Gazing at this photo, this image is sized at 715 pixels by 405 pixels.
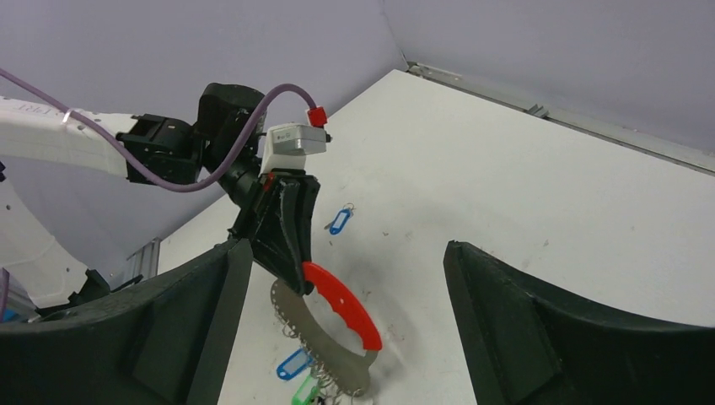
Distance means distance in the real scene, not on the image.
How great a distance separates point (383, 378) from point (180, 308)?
0.332 m

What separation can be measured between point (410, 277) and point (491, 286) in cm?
35.2

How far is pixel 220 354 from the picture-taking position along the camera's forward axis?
0.116m

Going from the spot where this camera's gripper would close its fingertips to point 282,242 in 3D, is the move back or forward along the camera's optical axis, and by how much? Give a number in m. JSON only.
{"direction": "forward", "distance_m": 0.239}

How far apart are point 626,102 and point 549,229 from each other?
0.621 feet

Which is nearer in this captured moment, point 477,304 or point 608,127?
point 477,304

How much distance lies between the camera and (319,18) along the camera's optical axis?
2.626ft

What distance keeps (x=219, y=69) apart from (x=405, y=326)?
652 millimetres

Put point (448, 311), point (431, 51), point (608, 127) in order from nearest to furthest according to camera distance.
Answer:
point (448, 311) < point (608, 127) < point (431, 51)

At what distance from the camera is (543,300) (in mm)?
82

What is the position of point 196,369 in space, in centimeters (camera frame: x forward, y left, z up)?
(9.8, 4.3, -4.5)

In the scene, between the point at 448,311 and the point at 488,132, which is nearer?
the point at 448,311

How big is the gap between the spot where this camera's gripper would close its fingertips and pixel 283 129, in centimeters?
24.0

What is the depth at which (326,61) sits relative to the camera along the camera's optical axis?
2.781 feet

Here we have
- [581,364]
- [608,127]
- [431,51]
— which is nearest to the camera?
[581,364]

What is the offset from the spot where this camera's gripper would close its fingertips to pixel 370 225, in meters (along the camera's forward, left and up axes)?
(0.396, -0.026, -0.017)

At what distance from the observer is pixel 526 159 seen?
19.24 inches

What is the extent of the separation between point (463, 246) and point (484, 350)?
0.036 m

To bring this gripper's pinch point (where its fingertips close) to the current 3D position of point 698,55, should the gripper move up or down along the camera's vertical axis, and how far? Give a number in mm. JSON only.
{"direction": "up", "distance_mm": 153}

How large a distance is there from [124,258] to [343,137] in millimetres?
603

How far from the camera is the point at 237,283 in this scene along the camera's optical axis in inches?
5.21

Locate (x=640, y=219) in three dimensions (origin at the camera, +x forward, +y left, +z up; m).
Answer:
(0.358, -0.283, -0.018)

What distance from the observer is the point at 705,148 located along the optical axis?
38.7 centimetres

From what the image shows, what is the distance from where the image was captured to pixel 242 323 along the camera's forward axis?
532 millimetres

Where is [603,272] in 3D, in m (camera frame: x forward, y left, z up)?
(0.341, -0.234, -0.067)

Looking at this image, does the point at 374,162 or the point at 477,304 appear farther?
the point at 374,162

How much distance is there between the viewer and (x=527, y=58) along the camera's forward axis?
541 mm
